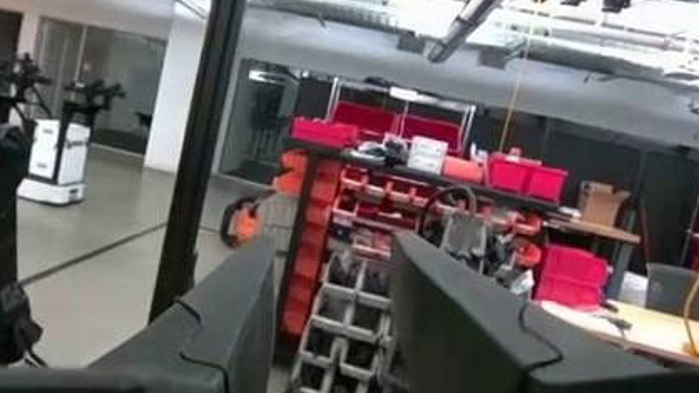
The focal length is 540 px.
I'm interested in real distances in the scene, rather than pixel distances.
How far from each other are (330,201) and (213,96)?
1936 mm

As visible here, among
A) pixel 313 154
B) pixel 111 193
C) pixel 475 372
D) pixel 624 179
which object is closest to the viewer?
pixel 475 372

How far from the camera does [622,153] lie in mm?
4384

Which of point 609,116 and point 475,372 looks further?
point 609,116

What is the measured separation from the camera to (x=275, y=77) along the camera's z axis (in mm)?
4891

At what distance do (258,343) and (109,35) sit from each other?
550.7 centimetres

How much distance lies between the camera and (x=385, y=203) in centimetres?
239.2

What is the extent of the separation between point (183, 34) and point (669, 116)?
444.9 centimetres

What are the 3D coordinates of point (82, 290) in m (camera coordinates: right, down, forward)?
(-1.583, 0.558, 3.056)

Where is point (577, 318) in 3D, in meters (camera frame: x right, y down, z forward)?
(0.895, 0.480, 2.313)

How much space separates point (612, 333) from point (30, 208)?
4.19m

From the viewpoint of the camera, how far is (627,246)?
4.16 metres

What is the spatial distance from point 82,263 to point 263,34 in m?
2.68

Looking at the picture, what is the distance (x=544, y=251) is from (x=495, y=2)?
181.1 cm

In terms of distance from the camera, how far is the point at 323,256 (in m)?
2.65

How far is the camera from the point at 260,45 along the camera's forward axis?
194.61 inches

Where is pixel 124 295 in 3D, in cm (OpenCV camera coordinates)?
(-136.3, 59.8, 315.5)

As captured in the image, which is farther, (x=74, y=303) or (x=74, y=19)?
(x=74, y=19)

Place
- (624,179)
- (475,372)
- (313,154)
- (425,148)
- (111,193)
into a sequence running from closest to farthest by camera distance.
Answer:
(475,372) → (425,148) → (313,154) → (624,179) → (111,193)

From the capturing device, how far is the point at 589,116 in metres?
5.00

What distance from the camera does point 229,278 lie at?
0.264ft

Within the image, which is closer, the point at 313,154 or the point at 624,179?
the point at 313,154

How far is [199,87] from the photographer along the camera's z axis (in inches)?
26.82
